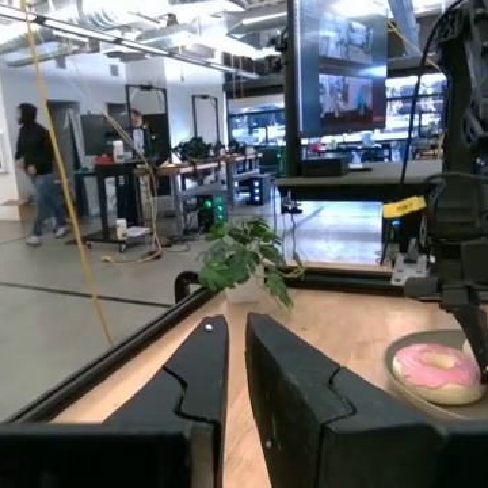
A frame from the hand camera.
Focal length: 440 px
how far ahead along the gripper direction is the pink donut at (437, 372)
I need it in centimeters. 25
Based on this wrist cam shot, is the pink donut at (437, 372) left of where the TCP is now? No.
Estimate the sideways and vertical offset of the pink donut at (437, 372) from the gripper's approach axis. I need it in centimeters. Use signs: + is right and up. 22, -20
